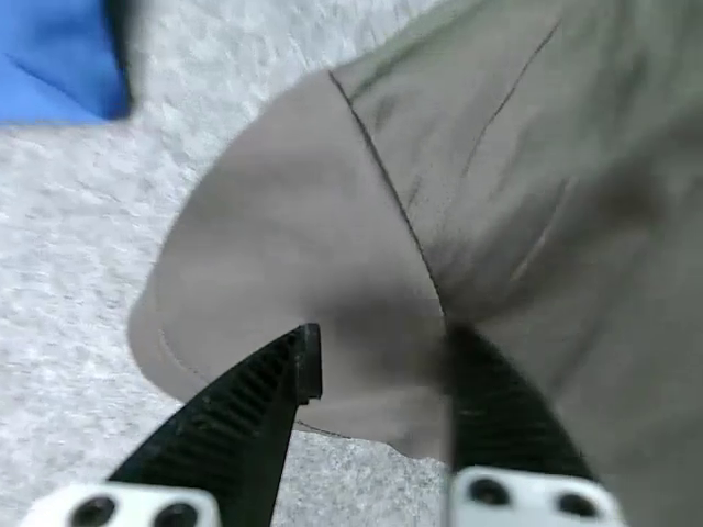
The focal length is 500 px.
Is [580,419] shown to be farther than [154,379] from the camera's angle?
No

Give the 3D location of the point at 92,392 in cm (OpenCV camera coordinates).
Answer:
(-8.7, 4.7, 17.6)

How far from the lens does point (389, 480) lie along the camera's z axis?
180 millimetres

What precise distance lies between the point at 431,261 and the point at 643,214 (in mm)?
61

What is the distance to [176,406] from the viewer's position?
177mm

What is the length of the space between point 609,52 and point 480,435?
10.5 cm

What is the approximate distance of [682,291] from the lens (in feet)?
0.479

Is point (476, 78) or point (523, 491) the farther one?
point (476, 78)

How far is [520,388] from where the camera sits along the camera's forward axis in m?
0.102

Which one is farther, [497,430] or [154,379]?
[154,379]

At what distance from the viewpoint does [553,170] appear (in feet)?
0.455

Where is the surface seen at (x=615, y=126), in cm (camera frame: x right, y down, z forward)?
(7.5, -3.6, 13.7)

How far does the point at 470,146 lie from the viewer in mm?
141

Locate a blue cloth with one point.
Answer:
[54,54]

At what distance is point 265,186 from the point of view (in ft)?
0.487

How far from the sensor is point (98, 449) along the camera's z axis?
183 millimetres

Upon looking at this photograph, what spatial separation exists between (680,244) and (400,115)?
0.089m

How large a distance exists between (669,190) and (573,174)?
2.8cm
